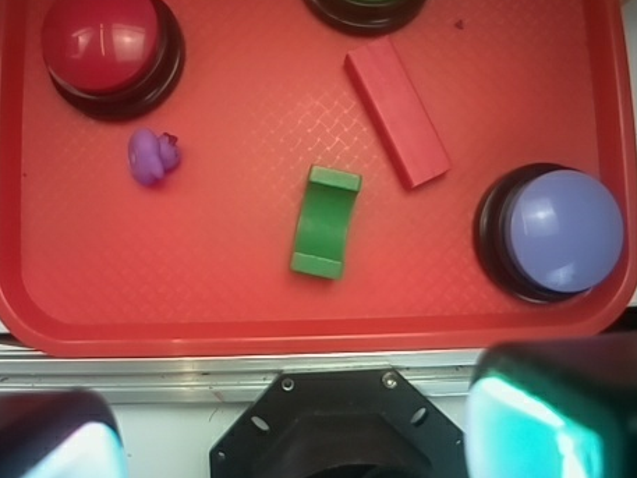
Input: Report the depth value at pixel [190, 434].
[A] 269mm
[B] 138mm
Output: A
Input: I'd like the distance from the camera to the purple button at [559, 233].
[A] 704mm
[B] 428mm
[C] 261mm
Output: C
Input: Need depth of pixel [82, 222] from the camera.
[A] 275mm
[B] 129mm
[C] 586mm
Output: A
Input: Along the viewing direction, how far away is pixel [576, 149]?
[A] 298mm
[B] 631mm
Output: A
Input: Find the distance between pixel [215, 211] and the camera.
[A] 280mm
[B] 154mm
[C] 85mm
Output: A
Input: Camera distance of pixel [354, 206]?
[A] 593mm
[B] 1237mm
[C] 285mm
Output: C
